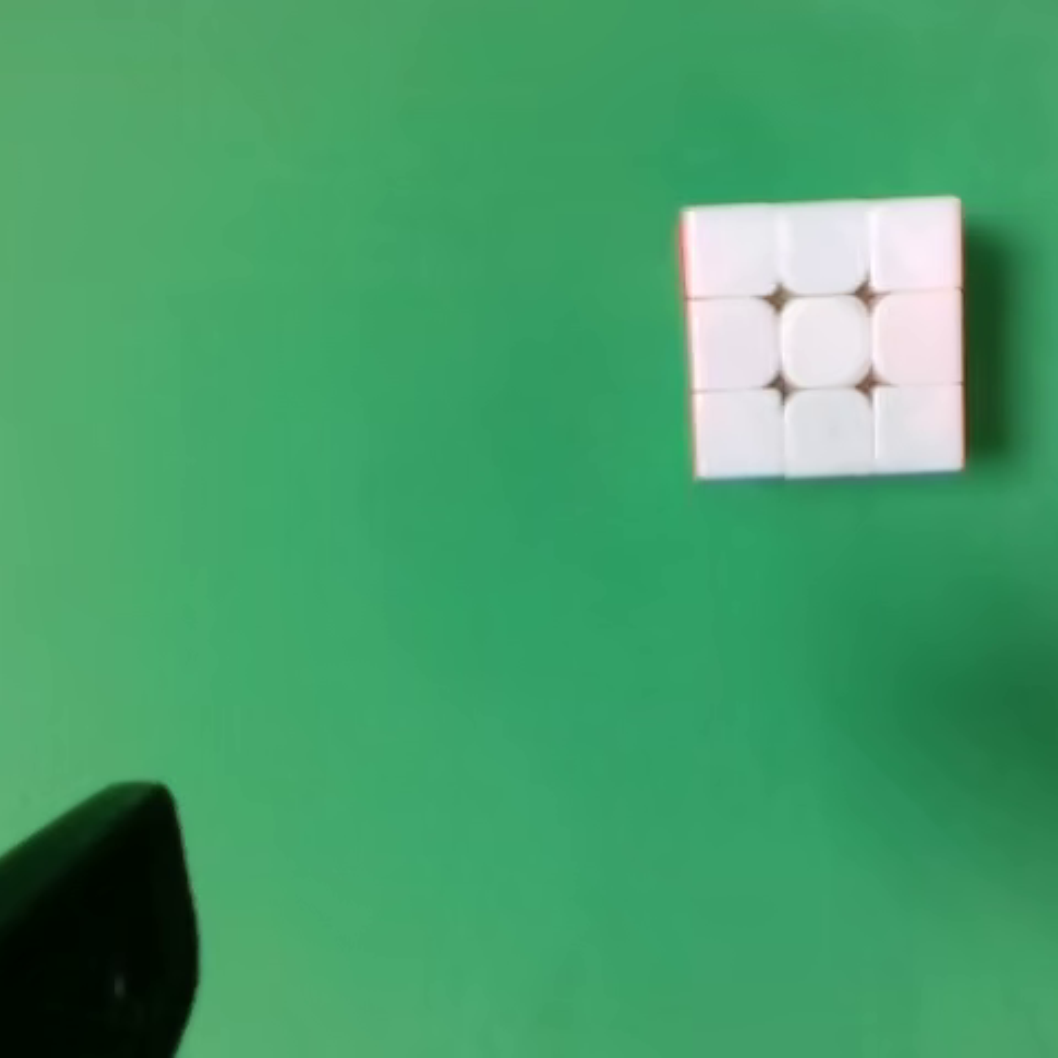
the cube near [823, 336] grasp width: 5.7 centimetres
